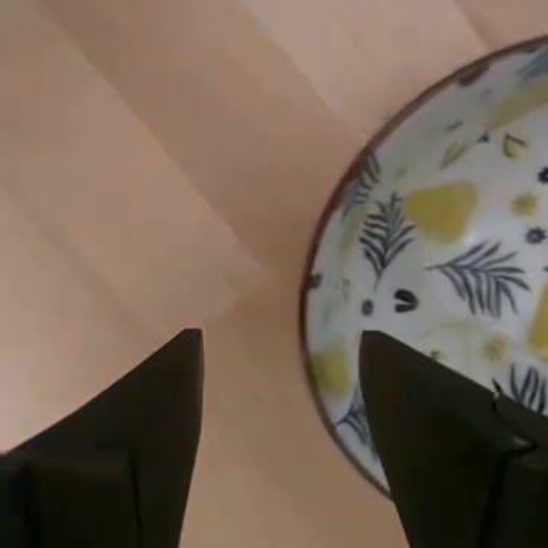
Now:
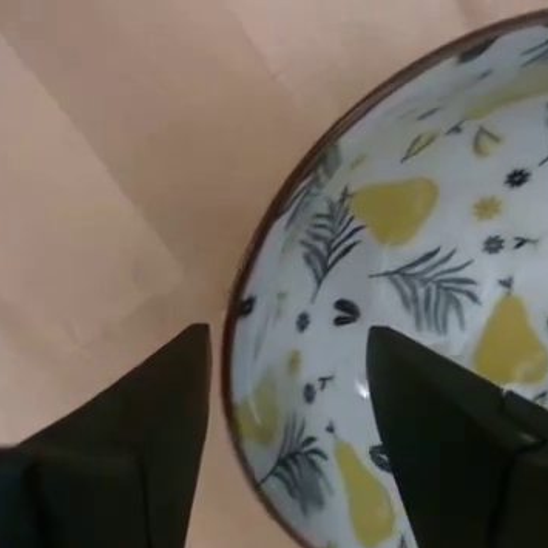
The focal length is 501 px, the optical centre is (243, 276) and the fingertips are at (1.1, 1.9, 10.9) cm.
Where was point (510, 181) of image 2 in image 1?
[542, 178]
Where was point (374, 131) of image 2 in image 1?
[405, 145]
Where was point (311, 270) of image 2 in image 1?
[371, 264]
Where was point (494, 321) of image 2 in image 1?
[545, 305]
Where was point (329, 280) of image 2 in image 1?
[388, 272]
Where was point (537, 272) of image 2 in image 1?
out of view
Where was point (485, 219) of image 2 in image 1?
[525, 214]
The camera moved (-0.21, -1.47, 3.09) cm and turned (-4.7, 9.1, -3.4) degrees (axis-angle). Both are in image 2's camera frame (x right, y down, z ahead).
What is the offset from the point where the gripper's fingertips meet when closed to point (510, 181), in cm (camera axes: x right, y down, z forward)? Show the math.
Match in image 1: (542, 178)
Lens distortion: small
Without the rotation = (542, 178) rotated by (4.7, -9.1, 3.4) degrees = (453, 159)
Disparity in x = 453 − 510 = -57 px
Pixels from centre = 453 − 243 = 210 px
Depth = (focal length × move right − pixels from centre × move ahead) / disparity = (501 × (-0.21) − 210 × 3.09) / (-57) = (-105.21 − 648.9) / (-57) = -754.11 / (-57) = 13.2 cm
Right of the camera = (x − centre x) × depth / focal length = (510 − 243) × 13.2 / 501 = 7.0 cm
Down from the camera = (y − centre y) × depth / focal length = (181 − 276) × 13.2 / 501 = -2.5 cm
From the fingertips = (right, down, depth) − fingertips = (7.0, -2.5, 13.2) − (1.1, 1.9, 10.9) = (5.9, -4.4, 2.3) cm
If I closed now, would that point be between the fingertips? no
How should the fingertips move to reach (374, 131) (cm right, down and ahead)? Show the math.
Match in image 1: (405, 145)
Lens distortion: small
Without the rotation = (405, 145) rotated by (4.7, -9.1, 3.4) degrees = (332, 114)
Disparity in x = 332 − 374 = -42 px
Pixels from centre = 332 − 243 = 89 px
Depth = (focal length × move right − pixels from centre × move ahead) / disparity = (501 × (-0.21) − 89 × 3.09) / (-42) = (-105.21 − 275.01) / (-42) = -380.22 / (-42) = 9.1 cm
Right of the camera = (x − centre x) × depth / focal length = (374 − 243) × 9.1 / 501 = 2.4 cm
Down from the camera = (y − centre y) × depth / focal length = (131 − 276) × 9.1 / 501 = -2.6 cm
From the fingertips = (right, down, depth) − fingertips = (2.4, -2.6, 9.1) − (1.1, 1.9, 10.9) = (1.3, -4.5, -1.8) cm
If I closed now, would that point be between the fingertips? no
